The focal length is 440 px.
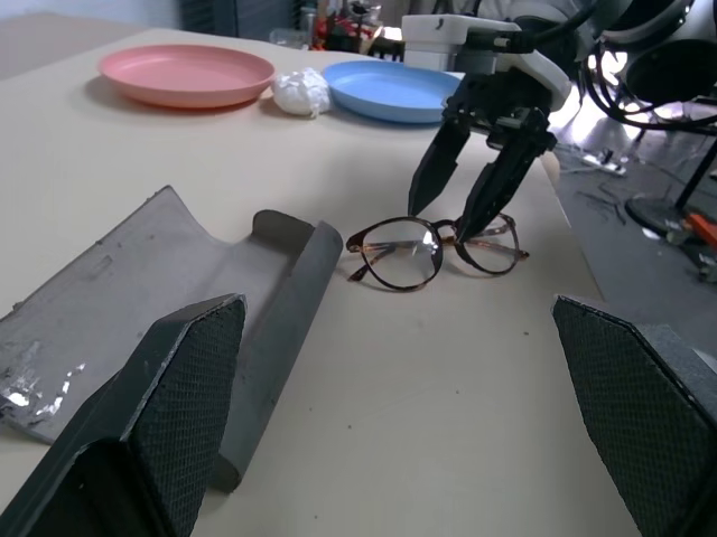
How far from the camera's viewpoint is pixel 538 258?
0.32 m

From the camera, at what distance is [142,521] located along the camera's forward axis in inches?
2.39

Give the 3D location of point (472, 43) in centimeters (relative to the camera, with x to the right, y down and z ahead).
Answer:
(5.8, -11.7, 22.3)

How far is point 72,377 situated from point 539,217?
33.8cm

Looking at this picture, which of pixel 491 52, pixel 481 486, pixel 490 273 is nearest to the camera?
pixel 481 486

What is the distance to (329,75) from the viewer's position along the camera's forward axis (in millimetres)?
588

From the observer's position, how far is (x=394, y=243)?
12.18 inches

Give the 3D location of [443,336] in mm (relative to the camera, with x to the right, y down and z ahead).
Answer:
(47, 36, 247)

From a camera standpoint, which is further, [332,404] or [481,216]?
[481,216]

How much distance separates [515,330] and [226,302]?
205mm

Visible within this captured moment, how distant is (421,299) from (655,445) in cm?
20.2

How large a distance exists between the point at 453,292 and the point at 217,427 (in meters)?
0.21

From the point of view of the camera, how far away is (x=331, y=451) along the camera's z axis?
18.6 centimetres

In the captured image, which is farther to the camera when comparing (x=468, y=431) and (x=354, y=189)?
(x=354, y=189)

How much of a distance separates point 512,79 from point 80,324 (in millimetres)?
274

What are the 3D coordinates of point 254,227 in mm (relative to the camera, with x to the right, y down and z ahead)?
(-64, -27, 272)

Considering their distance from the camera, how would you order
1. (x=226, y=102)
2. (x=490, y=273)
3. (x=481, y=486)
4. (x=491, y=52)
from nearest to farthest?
(x=481, y=486), (x=491, y=52), (x=490, y=273), (x=226, y=102)

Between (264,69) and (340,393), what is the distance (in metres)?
0.46

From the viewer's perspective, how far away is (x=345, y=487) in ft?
0.57

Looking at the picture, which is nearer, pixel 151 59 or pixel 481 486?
pixel 481 486

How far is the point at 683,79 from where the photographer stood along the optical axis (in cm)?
33.9

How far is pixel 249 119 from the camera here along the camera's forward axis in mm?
470

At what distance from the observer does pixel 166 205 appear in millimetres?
260
